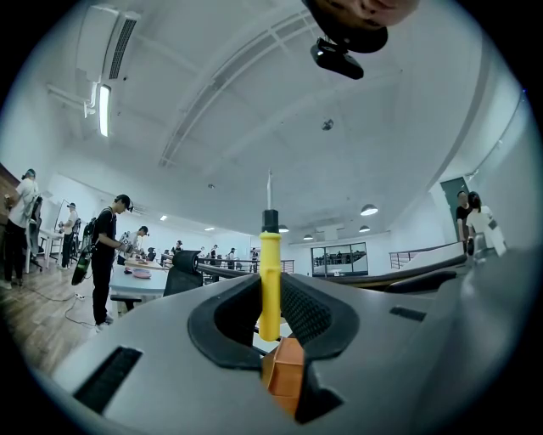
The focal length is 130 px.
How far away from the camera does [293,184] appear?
4.106m

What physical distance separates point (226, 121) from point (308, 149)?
1.885 meters

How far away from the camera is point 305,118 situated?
2.043 meters

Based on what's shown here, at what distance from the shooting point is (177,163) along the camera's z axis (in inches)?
118.66

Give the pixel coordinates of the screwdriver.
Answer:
(269,279)

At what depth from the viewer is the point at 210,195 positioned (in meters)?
4.150

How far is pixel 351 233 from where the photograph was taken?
631.5 centimetres

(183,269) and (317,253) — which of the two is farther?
(317,253)

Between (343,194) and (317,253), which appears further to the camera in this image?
(317,253)

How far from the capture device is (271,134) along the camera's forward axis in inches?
96.08

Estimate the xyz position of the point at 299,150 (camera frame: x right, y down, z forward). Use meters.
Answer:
(0.653, -1.558, 2.823)

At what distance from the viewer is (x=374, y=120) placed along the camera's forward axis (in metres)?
1.772

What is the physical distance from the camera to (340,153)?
275.4 cm

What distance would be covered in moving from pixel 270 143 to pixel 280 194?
2209 mm

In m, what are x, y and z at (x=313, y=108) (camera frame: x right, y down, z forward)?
(0.749, -1.931, 1.829)

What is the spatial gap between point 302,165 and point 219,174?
2448 millimetres

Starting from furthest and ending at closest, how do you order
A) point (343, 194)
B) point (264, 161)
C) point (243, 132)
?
point (343, 194) → point (264, 161) → point (243, 132)

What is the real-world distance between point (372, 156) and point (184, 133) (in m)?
4.475
